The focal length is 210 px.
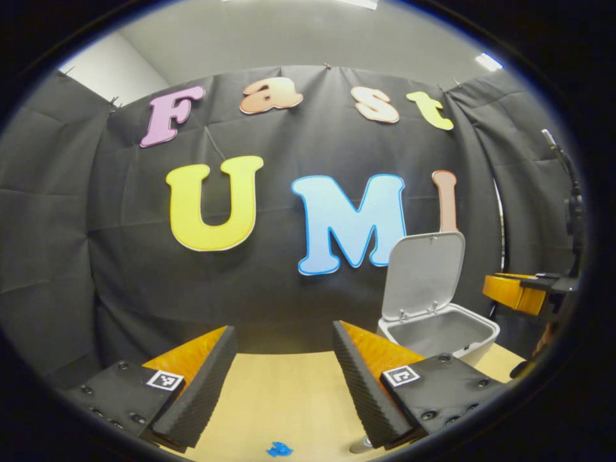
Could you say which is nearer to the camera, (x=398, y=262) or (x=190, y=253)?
(x=398, y=262)

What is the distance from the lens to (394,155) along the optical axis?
639mm

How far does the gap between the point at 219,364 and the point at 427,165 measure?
83.4 cm

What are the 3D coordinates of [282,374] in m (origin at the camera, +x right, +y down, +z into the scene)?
(-0.063, 0.522, 0.505)

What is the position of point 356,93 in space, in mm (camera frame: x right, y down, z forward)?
(224, -644, 656)

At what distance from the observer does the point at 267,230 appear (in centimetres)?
59.9

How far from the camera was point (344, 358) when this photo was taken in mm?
101

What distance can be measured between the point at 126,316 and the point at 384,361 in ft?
3.087

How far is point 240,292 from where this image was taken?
1.897 feet

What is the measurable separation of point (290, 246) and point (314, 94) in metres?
0.673

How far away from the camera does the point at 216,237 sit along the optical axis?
1.869ft

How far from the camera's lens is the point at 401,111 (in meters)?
0.665

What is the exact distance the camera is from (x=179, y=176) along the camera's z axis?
575mm

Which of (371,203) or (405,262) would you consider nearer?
(405,262)

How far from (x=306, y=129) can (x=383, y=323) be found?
67.5 cm

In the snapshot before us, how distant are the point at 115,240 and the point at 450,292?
1098 mm

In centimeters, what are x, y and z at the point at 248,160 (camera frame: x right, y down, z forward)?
(-18.5, -25.9, 60.0)

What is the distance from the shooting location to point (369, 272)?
1.941ft

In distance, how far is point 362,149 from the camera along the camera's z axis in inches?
24.95

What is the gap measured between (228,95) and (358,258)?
2.806 ft

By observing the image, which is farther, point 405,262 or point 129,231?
point 129,231
